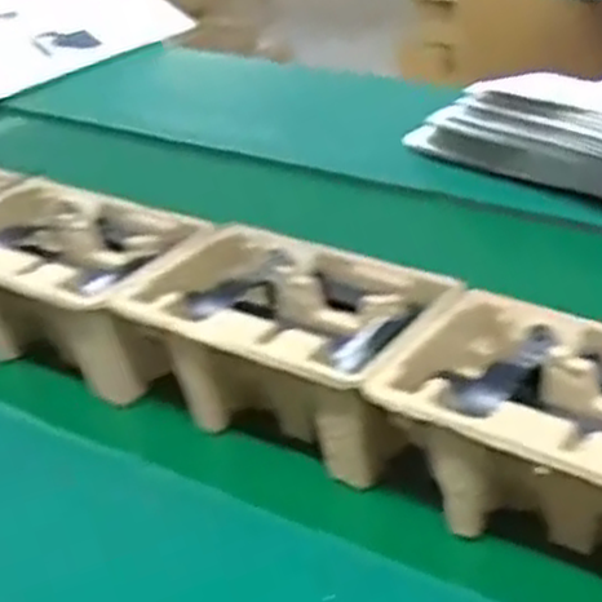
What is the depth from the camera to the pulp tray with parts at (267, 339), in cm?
73.0
